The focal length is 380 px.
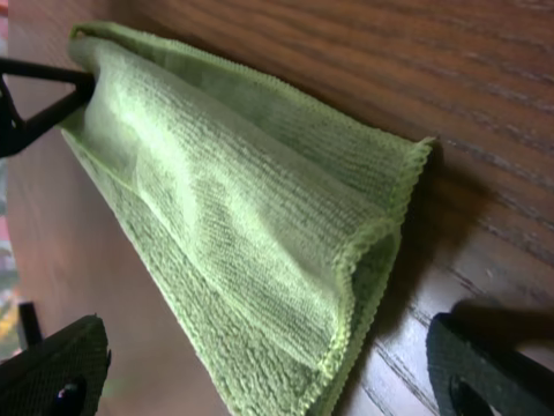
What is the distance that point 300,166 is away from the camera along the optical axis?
110 mm

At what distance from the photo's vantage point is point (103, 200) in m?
0.294

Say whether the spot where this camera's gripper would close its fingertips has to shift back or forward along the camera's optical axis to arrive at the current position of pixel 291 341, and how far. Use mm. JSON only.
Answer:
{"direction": "forward", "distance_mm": 25}

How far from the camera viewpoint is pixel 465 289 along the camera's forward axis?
0.093 meters

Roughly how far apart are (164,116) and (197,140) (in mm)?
27

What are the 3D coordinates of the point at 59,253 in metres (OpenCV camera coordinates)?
(-0.252, 0.053, 0.422)

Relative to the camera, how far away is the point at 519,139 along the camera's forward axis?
83 millimetres

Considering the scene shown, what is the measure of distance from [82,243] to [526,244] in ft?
1.170

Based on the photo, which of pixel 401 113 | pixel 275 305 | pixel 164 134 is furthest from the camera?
pixel 164 134

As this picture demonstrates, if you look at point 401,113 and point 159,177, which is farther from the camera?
point 159,177

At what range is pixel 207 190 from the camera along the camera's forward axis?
0.137 m

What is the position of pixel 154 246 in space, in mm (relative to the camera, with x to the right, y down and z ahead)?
(-65, 20, 195)

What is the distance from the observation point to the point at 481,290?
0.090m

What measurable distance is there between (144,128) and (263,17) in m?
0.074

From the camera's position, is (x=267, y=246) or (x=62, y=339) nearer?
(x=62, y=339)

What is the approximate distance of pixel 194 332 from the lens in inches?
6.32

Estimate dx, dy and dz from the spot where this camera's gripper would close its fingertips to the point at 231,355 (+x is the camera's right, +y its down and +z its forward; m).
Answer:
(-0.014, 0.022, 0.048)

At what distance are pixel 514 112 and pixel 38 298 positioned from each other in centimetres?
63.4

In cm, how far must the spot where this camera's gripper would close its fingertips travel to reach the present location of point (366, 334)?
3.7

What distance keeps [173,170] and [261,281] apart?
2.50 inches

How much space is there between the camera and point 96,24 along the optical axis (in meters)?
0.255

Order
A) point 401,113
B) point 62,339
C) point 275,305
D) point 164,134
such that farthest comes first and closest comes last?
point 164,134, point 275,305, point 401,113, point 62,339

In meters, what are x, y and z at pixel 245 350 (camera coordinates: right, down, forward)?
(-0.012, 0.053, 0.139)

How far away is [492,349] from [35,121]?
295mm

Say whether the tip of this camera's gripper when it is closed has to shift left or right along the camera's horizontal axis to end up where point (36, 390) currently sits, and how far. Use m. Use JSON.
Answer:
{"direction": "left", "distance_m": 0.040}

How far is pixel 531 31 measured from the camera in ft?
0.263

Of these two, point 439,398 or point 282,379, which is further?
point 282,379
